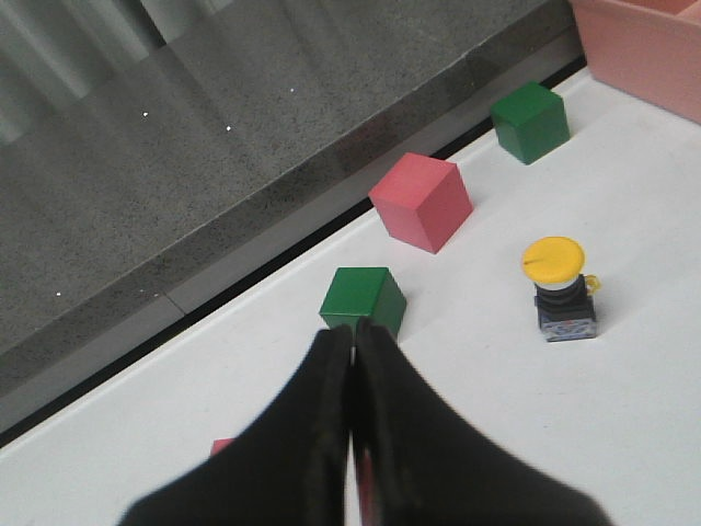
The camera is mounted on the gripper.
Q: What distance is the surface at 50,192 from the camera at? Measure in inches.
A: Roughly 29.1 in
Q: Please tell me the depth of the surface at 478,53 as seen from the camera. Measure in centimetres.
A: Roughly 51.6 cm
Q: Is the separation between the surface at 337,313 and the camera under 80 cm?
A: Yes
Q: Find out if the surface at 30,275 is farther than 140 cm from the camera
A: No
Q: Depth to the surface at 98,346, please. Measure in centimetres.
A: Roughly 54.5 cm
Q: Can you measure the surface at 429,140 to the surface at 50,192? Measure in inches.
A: Roughly 20.7 in
